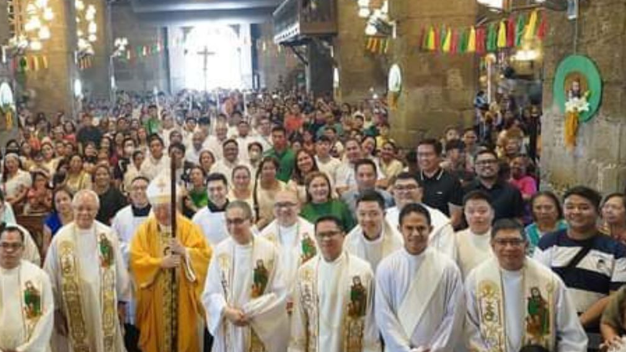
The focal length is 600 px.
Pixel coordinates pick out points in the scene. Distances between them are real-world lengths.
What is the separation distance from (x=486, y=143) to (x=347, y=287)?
21.9ft

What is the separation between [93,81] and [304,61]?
758 cm

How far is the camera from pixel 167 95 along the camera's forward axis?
1172 inches

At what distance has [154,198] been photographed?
5426 millimetres

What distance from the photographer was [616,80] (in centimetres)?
574

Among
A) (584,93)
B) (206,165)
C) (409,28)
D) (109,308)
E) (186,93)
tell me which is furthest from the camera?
(186,93)

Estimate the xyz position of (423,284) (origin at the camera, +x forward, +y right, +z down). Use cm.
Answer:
(364, 62, 62)

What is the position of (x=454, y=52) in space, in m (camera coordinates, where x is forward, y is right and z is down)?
(9.94, 2.23, -1.99)

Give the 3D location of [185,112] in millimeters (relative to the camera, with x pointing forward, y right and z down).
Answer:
(18760, -4098, -2036)

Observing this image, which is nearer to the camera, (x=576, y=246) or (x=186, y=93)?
(x=576, y=246)

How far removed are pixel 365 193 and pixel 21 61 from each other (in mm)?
10337

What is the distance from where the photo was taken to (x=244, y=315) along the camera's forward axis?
394 centimetres

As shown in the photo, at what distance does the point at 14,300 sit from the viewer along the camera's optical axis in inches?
140

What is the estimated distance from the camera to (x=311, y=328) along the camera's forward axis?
12.7 feet

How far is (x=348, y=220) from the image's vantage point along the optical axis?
19.0 ft

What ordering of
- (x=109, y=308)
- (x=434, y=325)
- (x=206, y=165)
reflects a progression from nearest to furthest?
(x=434, y=325) < (x=109, y=308) < (x=206, y=165)

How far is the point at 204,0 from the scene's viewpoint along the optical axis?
2422cm

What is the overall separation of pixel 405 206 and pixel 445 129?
6393 mm

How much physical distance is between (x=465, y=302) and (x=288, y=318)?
3.79ft

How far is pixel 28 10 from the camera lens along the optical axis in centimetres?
1225

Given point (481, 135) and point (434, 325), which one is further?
point (481, 135)

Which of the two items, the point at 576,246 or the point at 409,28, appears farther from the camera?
the point at 409,28

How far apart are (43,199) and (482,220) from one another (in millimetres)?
4029
